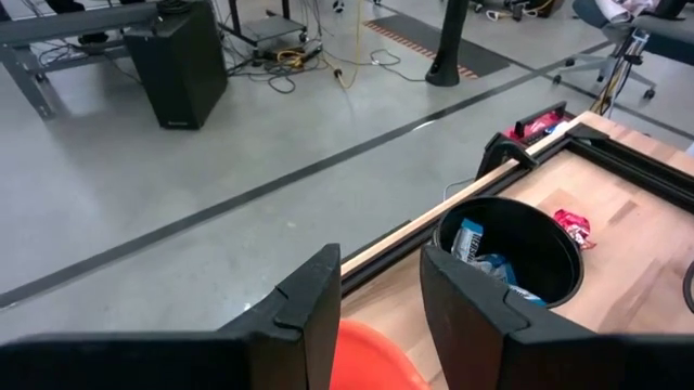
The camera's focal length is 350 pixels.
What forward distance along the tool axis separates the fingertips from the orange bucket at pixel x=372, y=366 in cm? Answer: 11.9 cm
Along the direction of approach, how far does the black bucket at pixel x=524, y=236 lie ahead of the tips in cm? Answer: 28.6 cm
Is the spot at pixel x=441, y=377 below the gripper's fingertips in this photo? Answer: yes
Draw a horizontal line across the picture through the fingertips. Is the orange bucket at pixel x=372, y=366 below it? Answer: yes
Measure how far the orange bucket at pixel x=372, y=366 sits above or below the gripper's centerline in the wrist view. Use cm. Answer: 16.5 cm down
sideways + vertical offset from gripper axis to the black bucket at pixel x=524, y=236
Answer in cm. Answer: 19.9 cm right, 13.3 cm down
